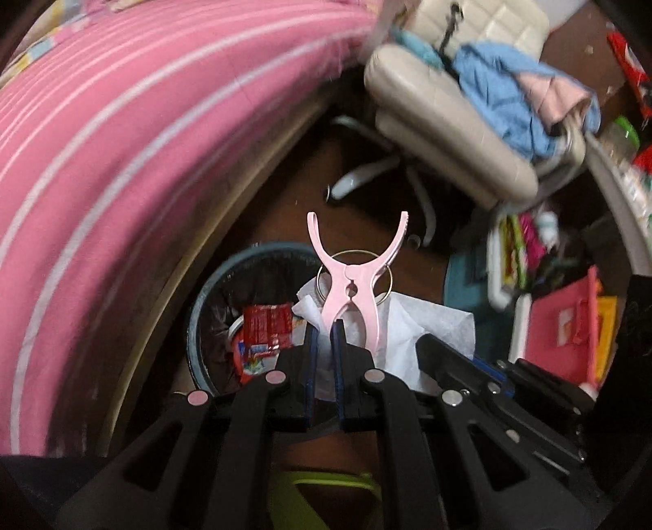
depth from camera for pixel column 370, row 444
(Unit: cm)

56.4 cm

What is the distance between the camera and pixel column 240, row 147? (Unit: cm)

31.2 cm

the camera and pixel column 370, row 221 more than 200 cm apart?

No

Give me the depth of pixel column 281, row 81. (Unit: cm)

30.5 cm

